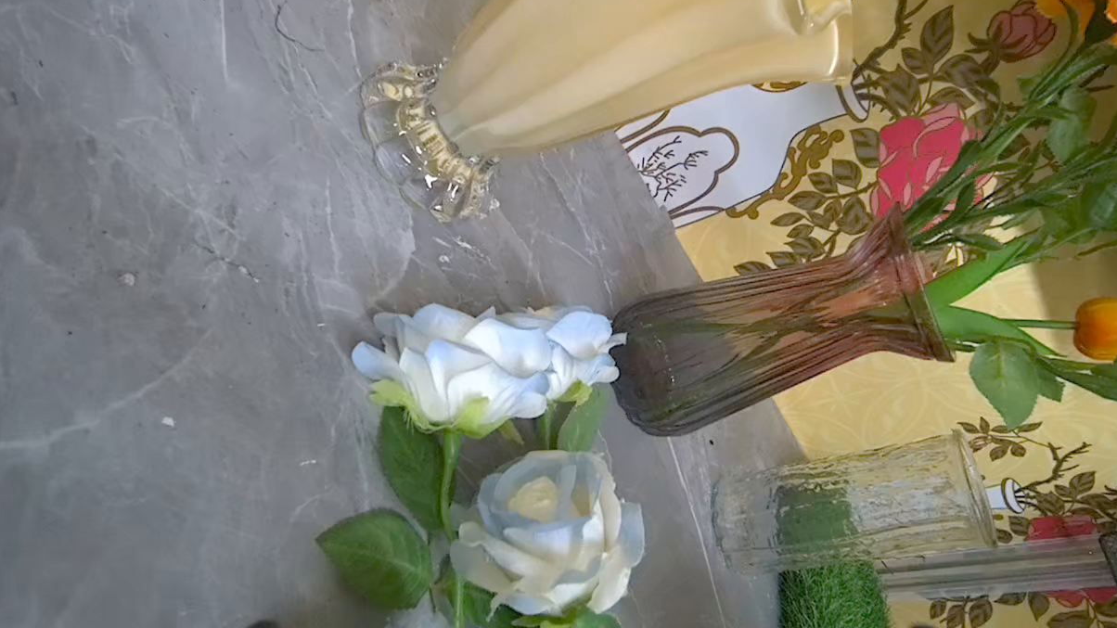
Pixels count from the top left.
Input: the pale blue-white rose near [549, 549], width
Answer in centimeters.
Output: 7.0 cm
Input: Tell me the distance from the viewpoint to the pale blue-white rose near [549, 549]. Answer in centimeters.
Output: 24.8 cm
